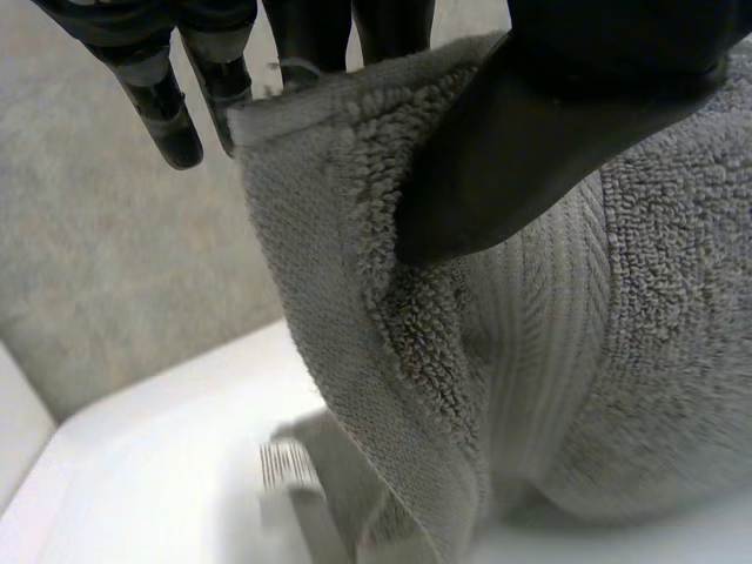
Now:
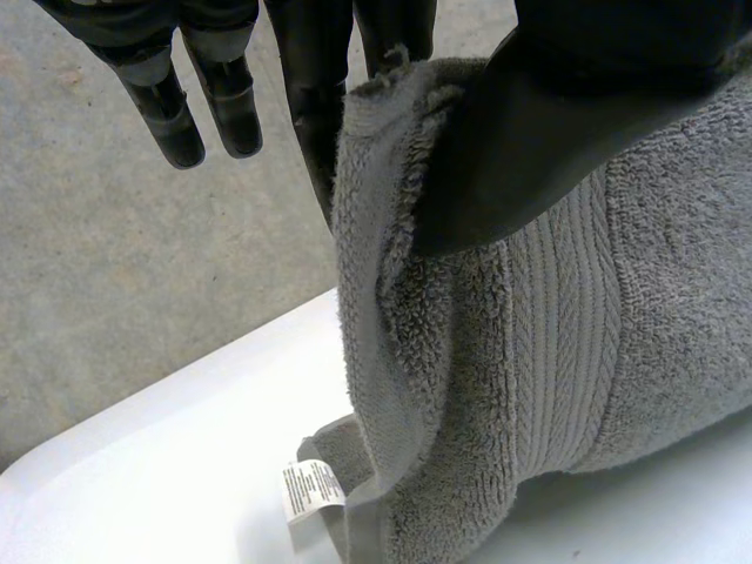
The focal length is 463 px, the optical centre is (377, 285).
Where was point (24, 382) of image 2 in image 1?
[86, 335]
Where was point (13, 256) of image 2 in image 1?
[84, 202]
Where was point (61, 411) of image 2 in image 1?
[120, 369]
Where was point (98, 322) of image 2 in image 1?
[162, 279]
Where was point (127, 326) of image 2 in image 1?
[191, 286]
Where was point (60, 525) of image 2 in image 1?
[117, 489]
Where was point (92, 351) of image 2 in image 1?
[154, 309]
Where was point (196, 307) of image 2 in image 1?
[263, 272]
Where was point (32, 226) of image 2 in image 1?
[104, 171]
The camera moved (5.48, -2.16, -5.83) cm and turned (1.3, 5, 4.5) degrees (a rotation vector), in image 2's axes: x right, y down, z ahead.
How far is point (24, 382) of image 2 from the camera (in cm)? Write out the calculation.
Match in image 1: (86, 335)
Lens distortion: small
With the camera's turn undone = (86, 335) rotated by (-1.3, -5, -4.5) degrees = (31, 375)
Disparity in x = 31 - 24 = 7 px, too small to triangulate
Depth ≈ 61.0 cm
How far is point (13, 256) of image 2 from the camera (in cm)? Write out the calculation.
Match in image 1: (84, 202)
Lens distortion: small
With the camera's turn undone = (84, 202) rotated by (-1.3, -5, -4.5) degrees = (19, 234)
Disparity in y = 234 - 256 = -22 px
Pixels from centre = 234 - 285 = -51 px
Depth = (focal length * move down - pixels from centre * move ahead) / disparity = (463 * (-2.16) - (-51) * (-5.83)) / (-22) = (-1000.08 - 297.33) / (-22) = -1297.41 / (-22) = 59.0 cm
